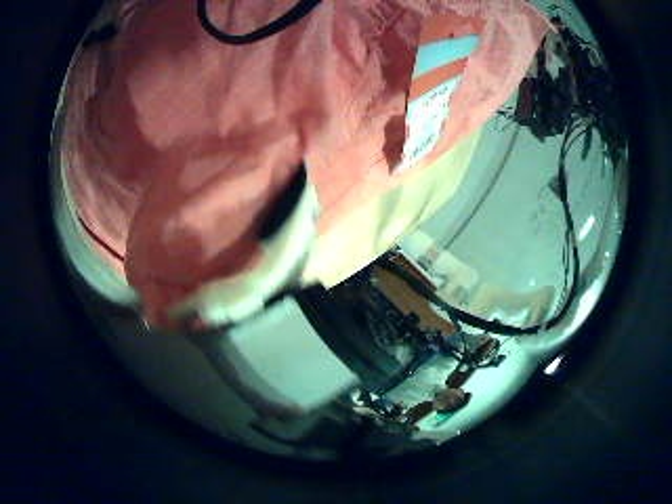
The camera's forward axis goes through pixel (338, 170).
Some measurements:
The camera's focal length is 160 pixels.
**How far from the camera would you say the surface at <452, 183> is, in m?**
about 0.501 meters

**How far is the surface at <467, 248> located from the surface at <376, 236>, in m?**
about 1.333 meters

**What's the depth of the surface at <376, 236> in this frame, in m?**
about 0.290 meters

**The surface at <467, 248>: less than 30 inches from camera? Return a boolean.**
false

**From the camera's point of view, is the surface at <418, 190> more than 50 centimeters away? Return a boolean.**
false

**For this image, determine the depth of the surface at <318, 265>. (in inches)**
about 8.6 inches

